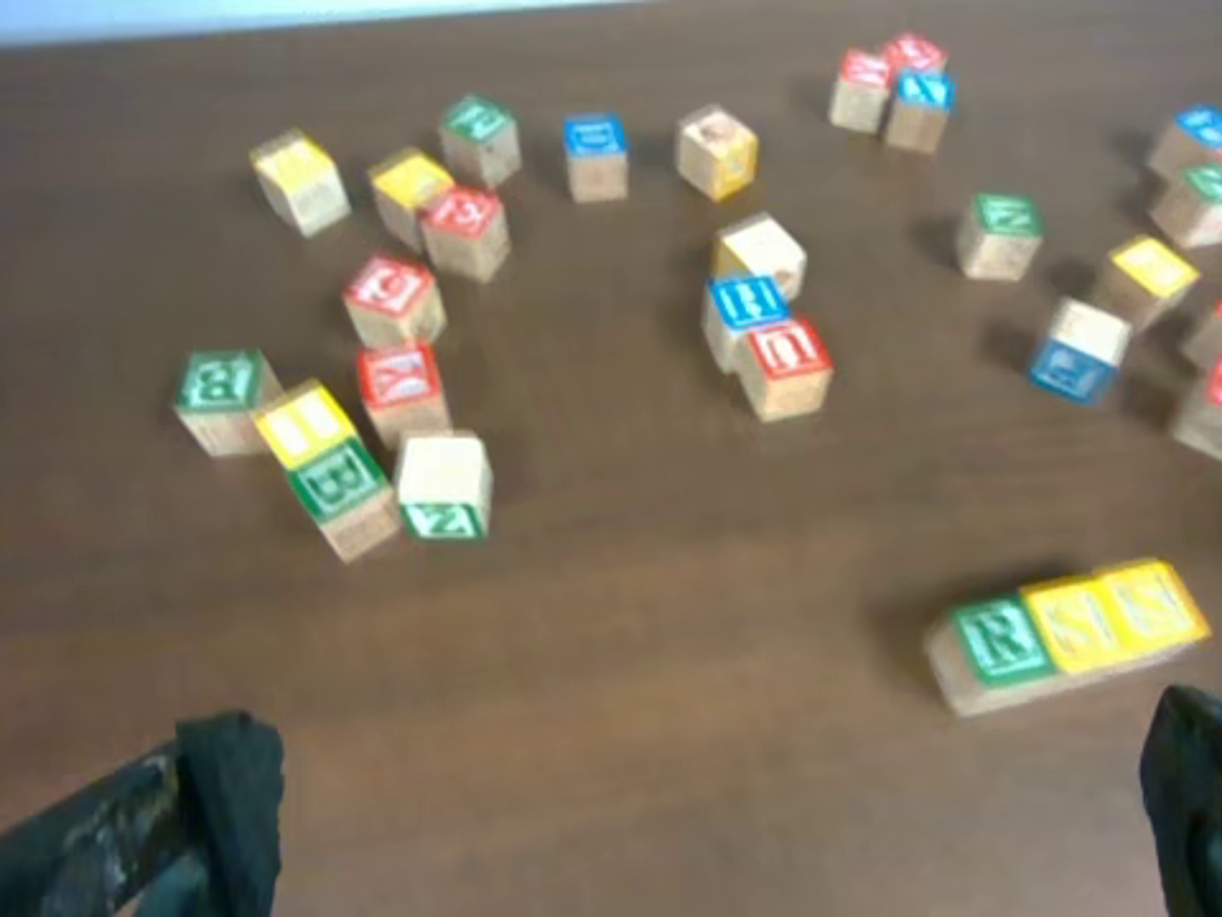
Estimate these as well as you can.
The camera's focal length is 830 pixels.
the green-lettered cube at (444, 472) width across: 3cm.
